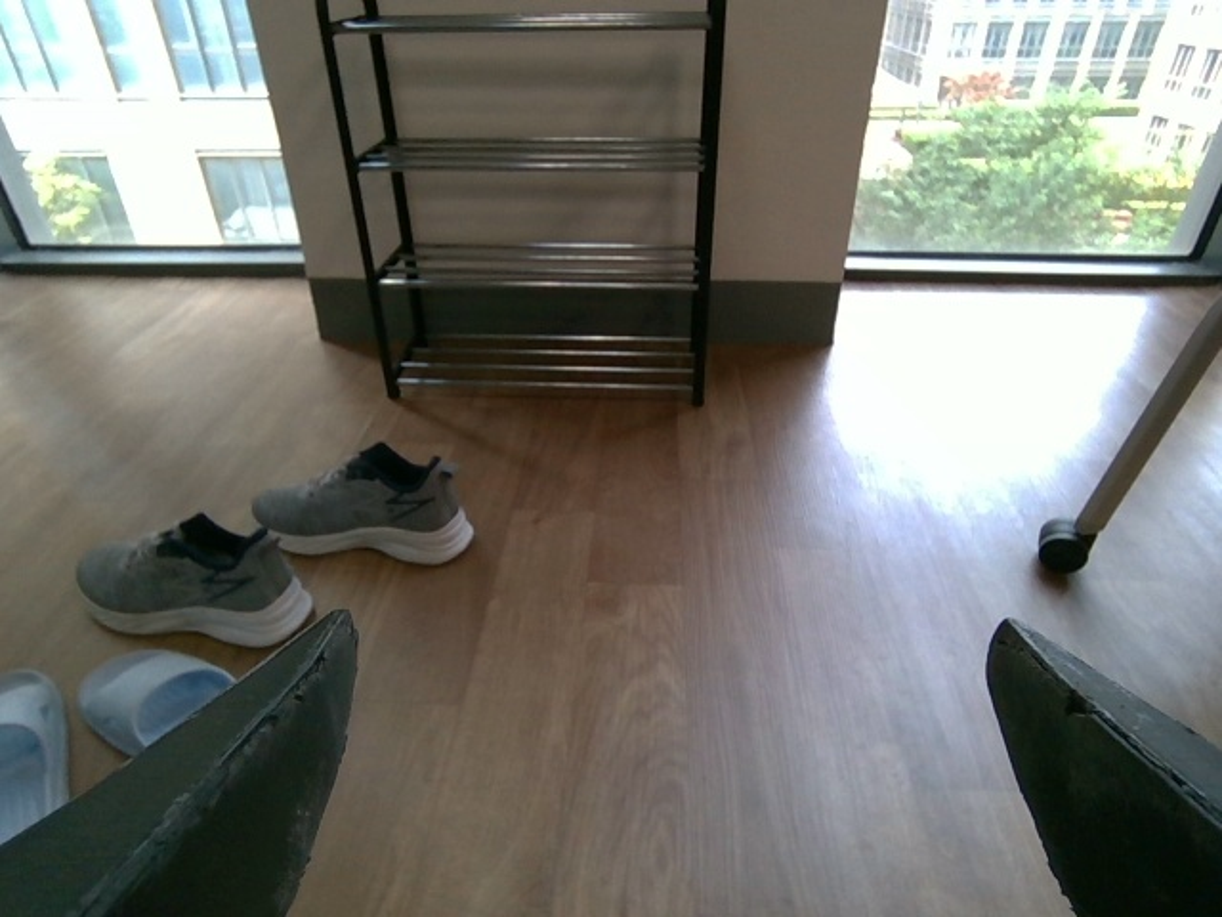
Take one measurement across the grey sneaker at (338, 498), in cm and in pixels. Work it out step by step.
True size ~ 24.2 cm
Endpoints: (265, 492), (461, 509)
Size in pixels = sqrt((461 - 265)**2 + (509 - 492)**2) = 197 px
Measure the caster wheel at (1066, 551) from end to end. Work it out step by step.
True size ~ 5.8 cm
Endpoints: (1066, 520), (1066, 572)
Size in pixels = 572 - 520 = 52 px
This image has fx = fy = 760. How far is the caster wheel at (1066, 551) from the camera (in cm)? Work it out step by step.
Depth = focal length * true size / size in pixels = 760 * 5.8 / 52 = 84.8 cm
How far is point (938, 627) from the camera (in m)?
0.785
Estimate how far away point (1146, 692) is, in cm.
71.3
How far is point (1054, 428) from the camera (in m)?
1.120
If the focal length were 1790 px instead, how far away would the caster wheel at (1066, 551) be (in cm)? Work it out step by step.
Depth = focal length * true size / size in pixels = 1790 * 5.8 / 52 = 199.7 cm
